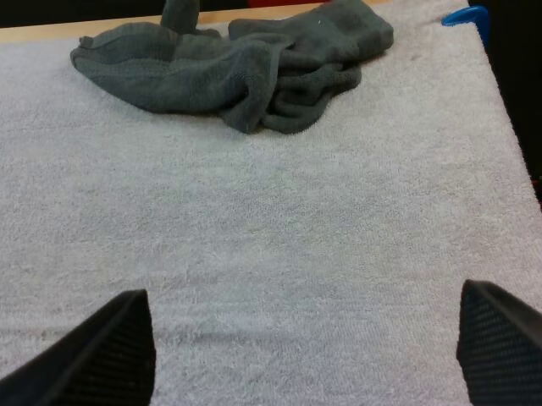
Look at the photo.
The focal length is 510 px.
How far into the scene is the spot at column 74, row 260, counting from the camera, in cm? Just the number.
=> 42.1
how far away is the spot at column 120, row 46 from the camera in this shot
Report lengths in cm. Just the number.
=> 57.3
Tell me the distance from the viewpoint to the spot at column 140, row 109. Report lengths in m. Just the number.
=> 0.560
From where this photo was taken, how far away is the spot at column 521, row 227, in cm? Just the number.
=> 39.1
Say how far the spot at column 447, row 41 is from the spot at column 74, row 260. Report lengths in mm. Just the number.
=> 450
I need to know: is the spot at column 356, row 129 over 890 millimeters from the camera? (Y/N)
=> N
